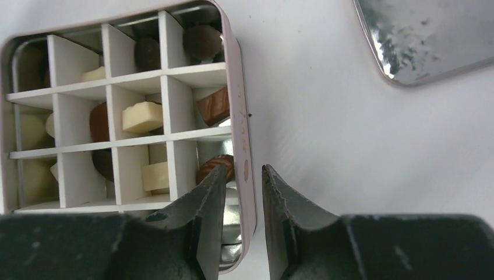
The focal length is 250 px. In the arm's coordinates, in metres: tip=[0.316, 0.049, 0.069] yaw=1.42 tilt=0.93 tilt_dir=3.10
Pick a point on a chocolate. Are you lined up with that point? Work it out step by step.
Chocolate: pixel (213, 106)
Spot straight below the gripper: (248, 166)
Error right in the image ≈ -0.030 m
Error up in the image ≈ 0.045 m
Image right, in the arm's axes = (cos(yaw), sin(yaw)) = (cos(1.42), sin(1.42)) = (0.150, 0.989)
Image up, in the arm's axes = (-sin(yaw), cos(yaw)) = (-0.989, 0.150)
Move = error right * image right + error up * image up = -0.030 * (0.150, 0.989) + 0.045 * (-0.989, 0.150) = (-0.049, -0.023) m
Target = tip + move = (0.316, 0.049) + (-0.049, -0.023) = (0.267, 0.026) m
Length of the move = sqrt((-0.049)^2 + (-0.023)^2) = 0.054 m
Lined up (within 0.02 m)? 0.054 >= 0.02, so no
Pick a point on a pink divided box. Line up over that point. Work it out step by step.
Pink divided box: pixel (35, 188)
Spot straight below the gripper: (248, 166)
Error right in the image ≈ -0.177 m
Error up in the image ≈ -0.020 m
Image right, in the arm's axes = (cos(yaw), sin(yaw)) = (cos(1.42), sin(1.42)) = (0.150, 0.989)
Image up, in the arm's axes = (-sin(yaw), cos(yaw)) = (-0.989, 0.150)
Move = error right * image right + error up * image up = -0.177 * (0.150, 0.989) + (-0.020) * (-0.989, 0.150) = (-0.007, -0.178) m
Target = tip + move = (0.316, 0.049) + (-0.007, -0.178) = (0.309, -0.129) m
Length of the move = sqrt((-0.007)^2 + (-0.178)^2) = 0.178 m
Already lined up (within 0.02 m)? 0.178 >= 0.02, so no
